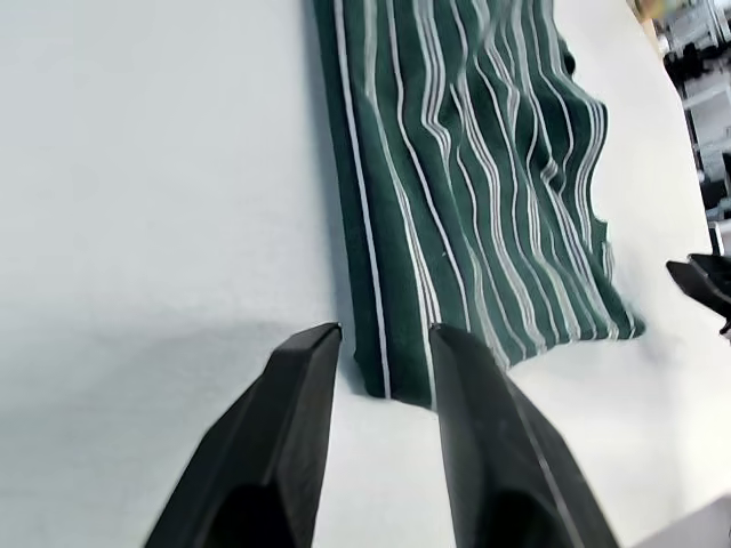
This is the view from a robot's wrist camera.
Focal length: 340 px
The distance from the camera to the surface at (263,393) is 65 millimetres.
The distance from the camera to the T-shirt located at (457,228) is 154 millimetres.
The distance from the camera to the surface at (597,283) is 257 millimetres.
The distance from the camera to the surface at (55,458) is 78 millimetres.
